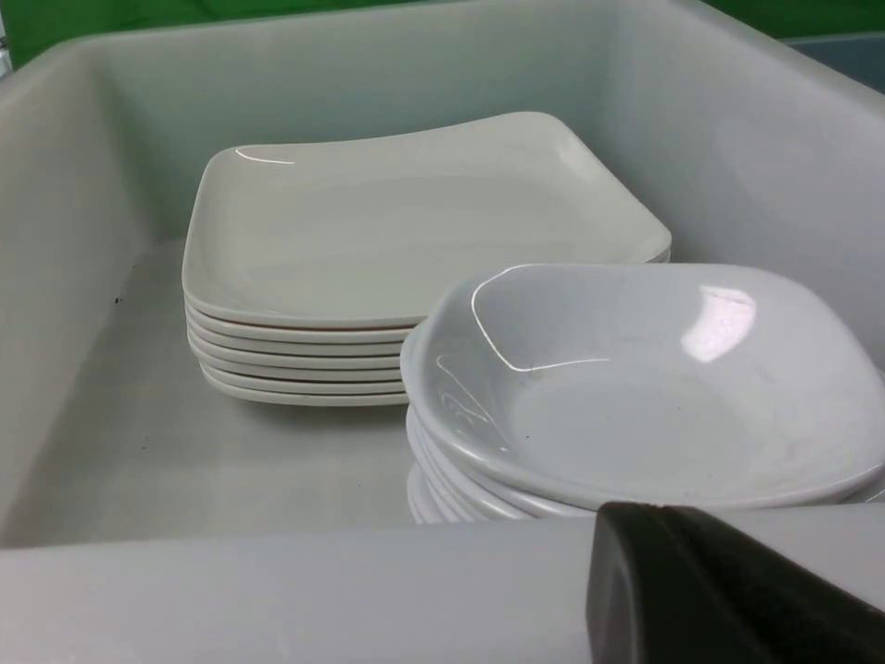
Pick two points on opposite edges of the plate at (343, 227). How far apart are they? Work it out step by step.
Real span ≈ 23.5 cm
Opposite edges: (185, 253), (634, 198)
Span in pixels = √((634 - 185)² + (253 - 198)²) = 452 px
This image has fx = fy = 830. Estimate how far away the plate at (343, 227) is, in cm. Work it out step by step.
Distance from the camera = focal length × real span / span in pixels = 830 × 23.5 / 452 = 43.2 cm
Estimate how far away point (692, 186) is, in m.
0.440
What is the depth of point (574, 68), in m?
0.547
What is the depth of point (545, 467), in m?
0.235
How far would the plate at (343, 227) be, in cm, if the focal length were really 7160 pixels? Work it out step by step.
Distance from the camera = focal length × real span / span in pixels = 7160 × 23.5 / 452 = 372.3 cm
